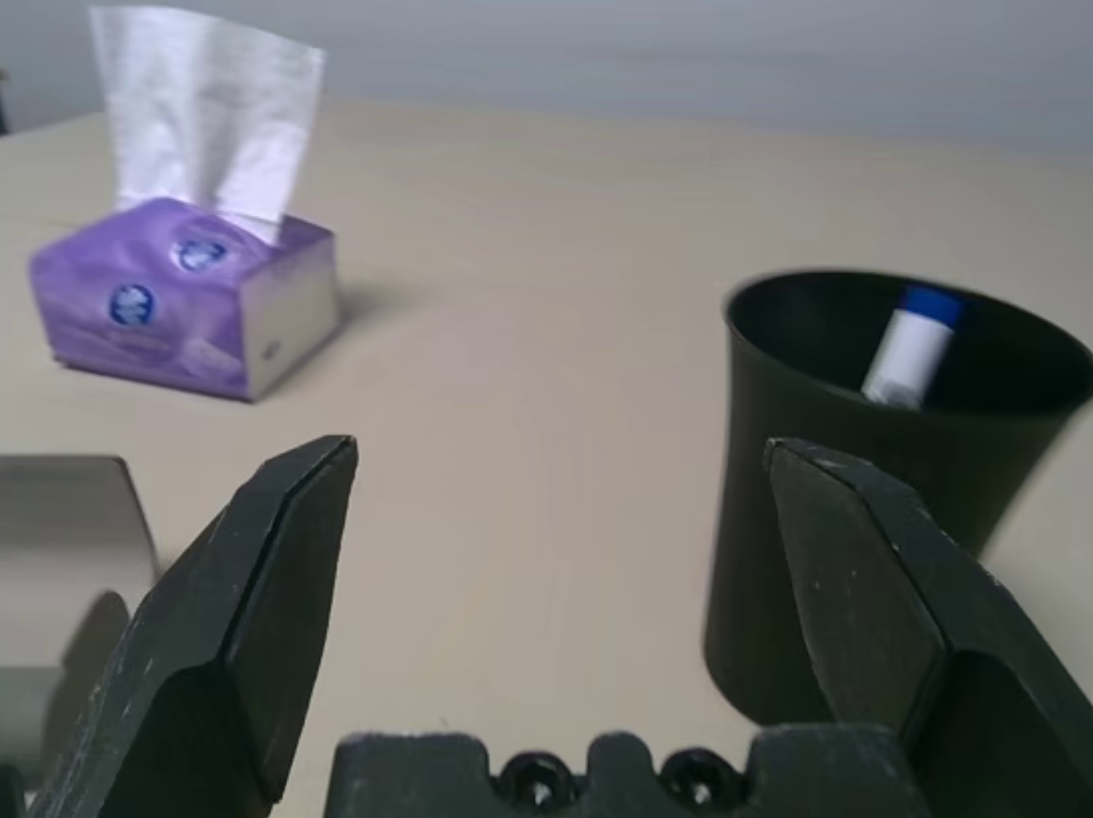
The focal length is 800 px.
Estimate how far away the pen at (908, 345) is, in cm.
20.0
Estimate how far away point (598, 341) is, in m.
0.45
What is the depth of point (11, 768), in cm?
20.5
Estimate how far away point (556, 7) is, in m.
1.34
